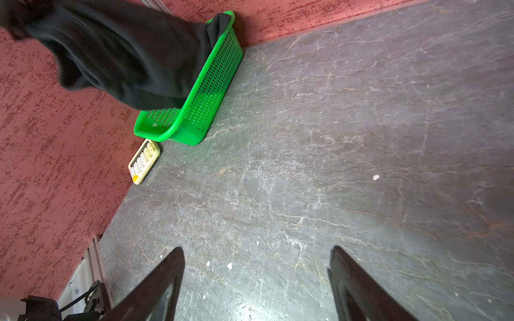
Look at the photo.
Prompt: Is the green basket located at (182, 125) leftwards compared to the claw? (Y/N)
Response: Y

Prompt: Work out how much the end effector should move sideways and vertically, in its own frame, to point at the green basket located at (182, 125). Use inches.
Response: 6.1 to the left / 1.5 down

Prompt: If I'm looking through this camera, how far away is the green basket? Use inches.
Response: 15.9

